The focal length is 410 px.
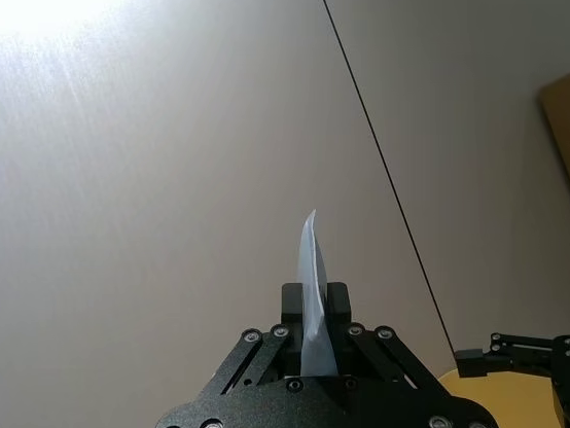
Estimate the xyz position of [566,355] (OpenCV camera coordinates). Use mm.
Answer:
(168, 84, 232)

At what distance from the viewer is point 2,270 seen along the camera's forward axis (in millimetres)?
407

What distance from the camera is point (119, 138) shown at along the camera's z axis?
1.559 ft

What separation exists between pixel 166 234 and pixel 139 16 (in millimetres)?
274

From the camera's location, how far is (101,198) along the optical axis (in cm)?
45.6

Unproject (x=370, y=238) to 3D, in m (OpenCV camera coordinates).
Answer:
(0.127, 0.036, 0.595)

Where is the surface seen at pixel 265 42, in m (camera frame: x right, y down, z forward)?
(-0.027, -0.243, 0.578)

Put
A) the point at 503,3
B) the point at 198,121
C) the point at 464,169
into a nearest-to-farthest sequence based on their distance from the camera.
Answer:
the point at 198,121, the point at 464,169, the point at 503,3

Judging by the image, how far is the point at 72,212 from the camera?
442 mm

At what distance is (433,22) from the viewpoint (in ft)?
2.388

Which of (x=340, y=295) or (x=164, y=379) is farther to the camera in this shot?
(x=164, y=379)

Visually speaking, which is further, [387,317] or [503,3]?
[503,3]

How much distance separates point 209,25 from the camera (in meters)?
0.547

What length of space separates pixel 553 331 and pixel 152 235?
72.5cm

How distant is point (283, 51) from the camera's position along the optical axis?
1.926 feet

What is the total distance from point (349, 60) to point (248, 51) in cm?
16.8

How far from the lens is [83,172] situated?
1.487 ft

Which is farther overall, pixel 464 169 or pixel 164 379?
pixel 464 169

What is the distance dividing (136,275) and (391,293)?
13.94 inches

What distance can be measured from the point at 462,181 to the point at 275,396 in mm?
664

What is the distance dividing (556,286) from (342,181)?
1.643 feet

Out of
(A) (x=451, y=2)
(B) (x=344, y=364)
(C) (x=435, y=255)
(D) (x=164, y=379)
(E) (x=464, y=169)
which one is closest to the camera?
(B) (x=344, y=364)

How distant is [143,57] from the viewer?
1.653 feet
